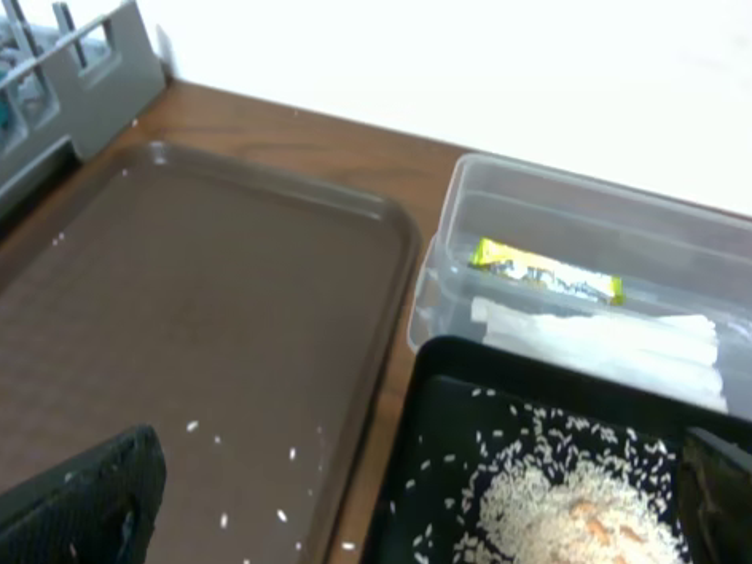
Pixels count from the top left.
sideways move to the brown tray at pixel [187, 301] - 18cm left
depth to the brown tray at pixel [187, 301] - 40cm
